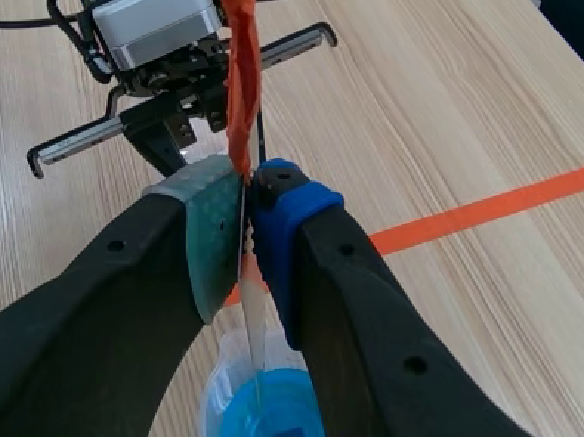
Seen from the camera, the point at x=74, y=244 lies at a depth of 17.8 in.
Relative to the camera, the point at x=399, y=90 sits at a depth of 20.8 in.
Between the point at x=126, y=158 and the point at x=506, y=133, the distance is 13.1 in.
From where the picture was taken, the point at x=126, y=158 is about 19.3 in away.
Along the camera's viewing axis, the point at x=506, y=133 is 19.9 in out.
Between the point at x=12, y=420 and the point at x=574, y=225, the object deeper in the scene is the point at x=574, y=225.
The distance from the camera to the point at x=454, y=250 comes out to 17.7 in.
